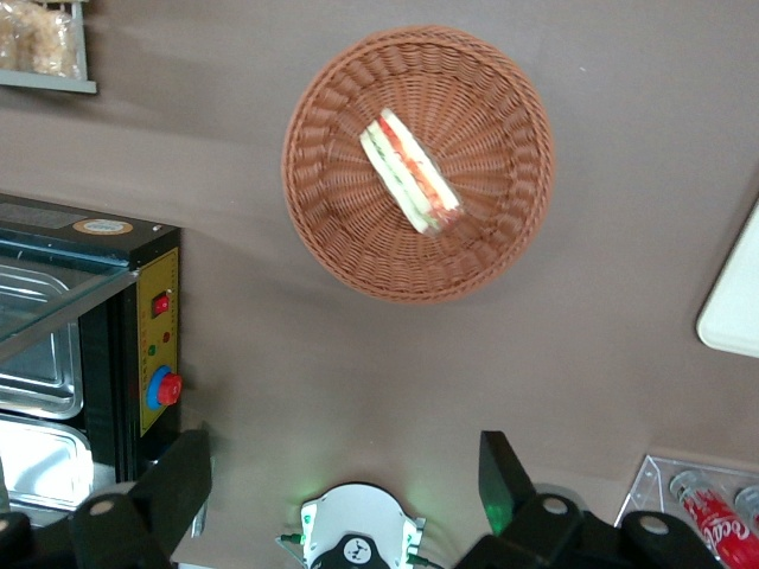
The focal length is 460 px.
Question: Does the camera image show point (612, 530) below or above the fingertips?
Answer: In the camera image, point (612, 530) is below the fingertips.

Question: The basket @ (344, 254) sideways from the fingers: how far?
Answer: About 3.2 cm left, I think.

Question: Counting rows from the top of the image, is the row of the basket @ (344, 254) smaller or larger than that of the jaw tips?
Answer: The row number is smaller for the basket @ (344, 254).

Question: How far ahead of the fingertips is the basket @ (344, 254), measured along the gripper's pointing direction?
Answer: It's 40.3 cm.

